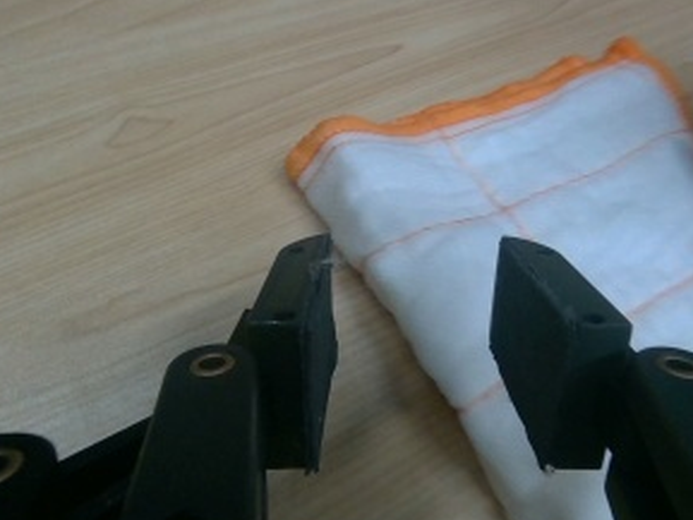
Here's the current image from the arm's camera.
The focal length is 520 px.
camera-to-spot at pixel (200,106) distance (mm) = 174
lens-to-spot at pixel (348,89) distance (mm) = 185
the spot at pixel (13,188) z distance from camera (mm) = 152
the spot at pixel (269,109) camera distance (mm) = 177
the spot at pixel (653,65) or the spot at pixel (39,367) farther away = spot at pixel (653,65)
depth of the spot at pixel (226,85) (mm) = 180
